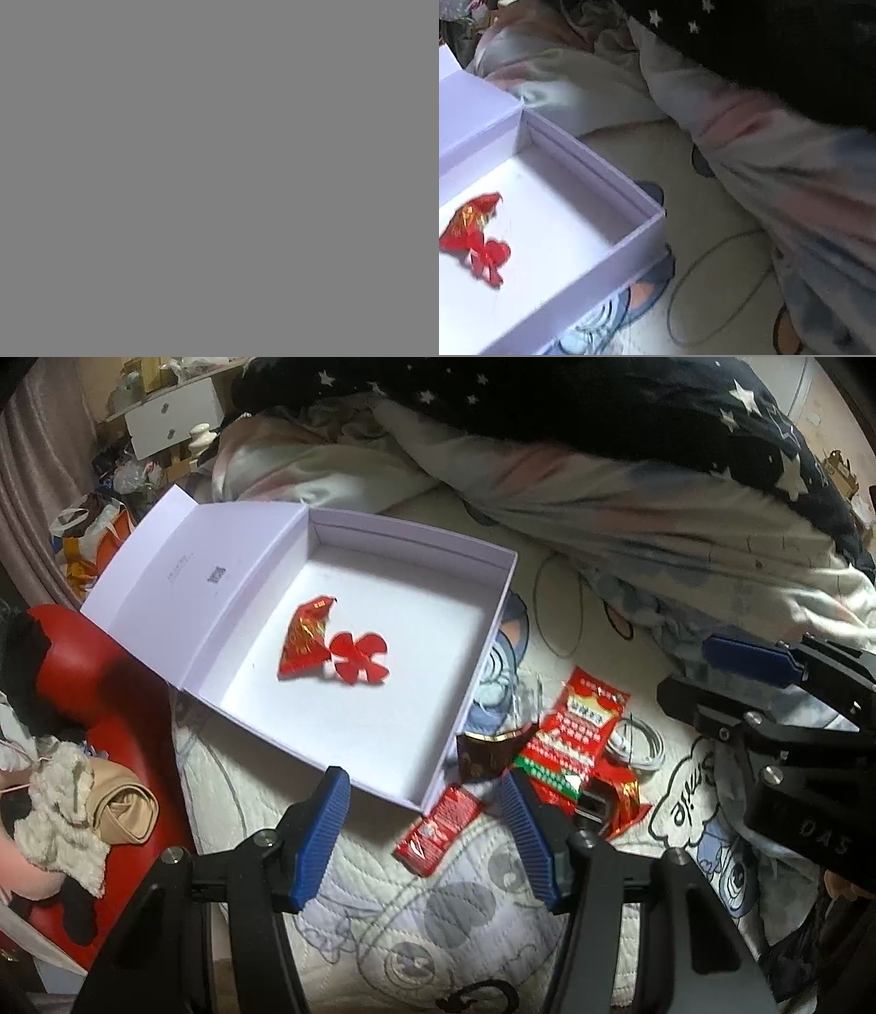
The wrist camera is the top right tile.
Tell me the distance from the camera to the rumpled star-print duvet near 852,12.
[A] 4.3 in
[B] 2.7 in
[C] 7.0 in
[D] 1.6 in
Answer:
C
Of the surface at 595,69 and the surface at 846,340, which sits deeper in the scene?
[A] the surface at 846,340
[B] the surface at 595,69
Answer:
B
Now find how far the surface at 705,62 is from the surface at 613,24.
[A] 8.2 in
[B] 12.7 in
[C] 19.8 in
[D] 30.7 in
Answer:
A
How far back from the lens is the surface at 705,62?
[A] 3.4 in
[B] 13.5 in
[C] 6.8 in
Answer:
B
